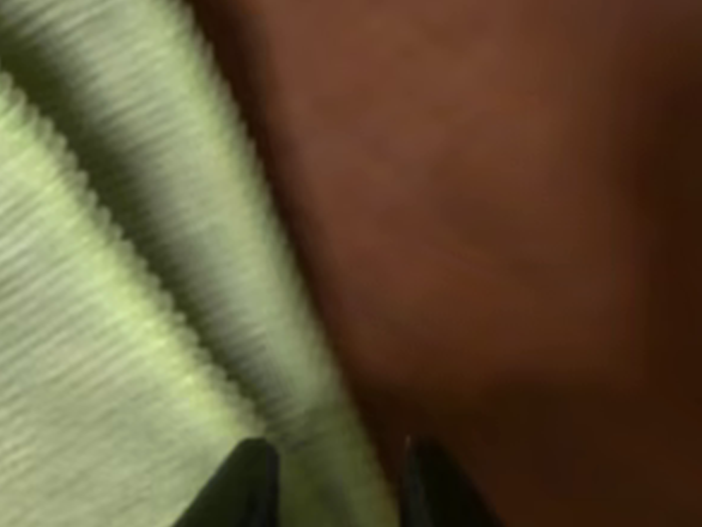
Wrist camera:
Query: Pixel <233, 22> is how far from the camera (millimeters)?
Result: The depth is 125 mm.
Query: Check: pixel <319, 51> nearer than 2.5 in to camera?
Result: No.
